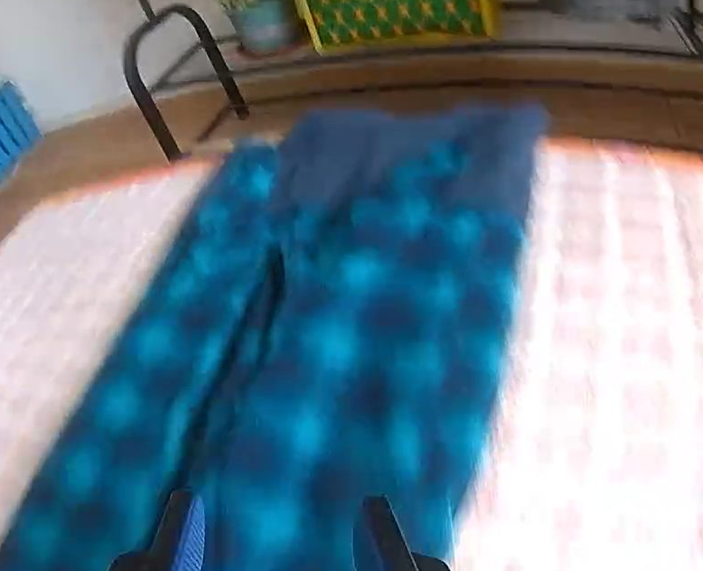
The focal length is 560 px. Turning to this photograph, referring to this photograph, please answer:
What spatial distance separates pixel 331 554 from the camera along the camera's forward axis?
9.41 inches

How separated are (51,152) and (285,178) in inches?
64.47

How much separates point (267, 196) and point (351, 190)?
0.073 meters

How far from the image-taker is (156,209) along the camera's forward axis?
57.8 centimetres

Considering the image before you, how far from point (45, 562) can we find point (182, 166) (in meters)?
0.483

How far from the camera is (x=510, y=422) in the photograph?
288 millimetres

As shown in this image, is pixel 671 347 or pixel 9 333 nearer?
pixel 671 347

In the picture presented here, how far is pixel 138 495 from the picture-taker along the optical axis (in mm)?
291

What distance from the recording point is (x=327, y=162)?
0.507m

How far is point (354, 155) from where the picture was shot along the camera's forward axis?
0.502m

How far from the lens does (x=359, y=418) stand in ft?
0.948

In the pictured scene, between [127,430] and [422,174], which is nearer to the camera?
[127,430]

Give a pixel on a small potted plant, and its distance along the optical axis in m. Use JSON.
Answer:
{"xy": [265, 19], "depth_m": 1.003}

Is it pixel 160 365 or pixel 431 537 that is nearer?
pixel 431 537

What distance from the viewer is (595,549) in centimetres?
22.9

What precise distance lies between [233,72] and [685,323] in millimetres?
987

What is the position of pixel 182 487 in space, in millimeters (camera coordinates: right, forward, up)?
(-96, 293, -115)

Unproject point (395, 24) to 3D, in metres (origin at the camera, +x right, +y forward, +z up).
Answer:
(0.088, 0.889, 0.452)
